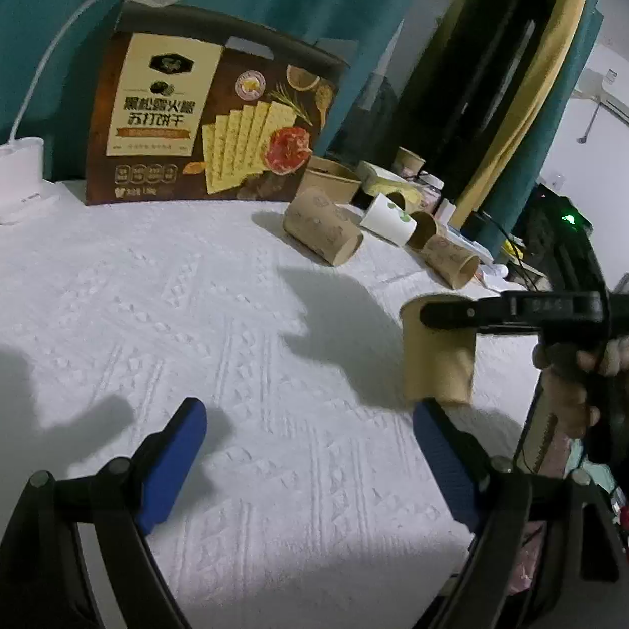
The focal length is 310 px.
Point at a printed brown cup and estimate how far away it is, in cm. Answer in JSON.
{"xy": [322, 227], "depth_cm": 36.3}
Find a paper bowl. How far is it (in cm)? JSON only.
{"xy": [332, 179], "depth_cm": 53.1}
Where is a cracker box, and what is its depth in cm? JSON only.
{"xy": [212, 121], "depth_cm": 32.3}
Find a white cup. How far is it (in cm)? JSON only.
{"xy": [388, 217], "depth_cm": 49.4}
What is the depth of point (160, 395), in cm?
18.3
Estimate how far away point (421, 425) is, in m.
0.109
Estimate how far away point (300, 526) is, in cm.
15.4
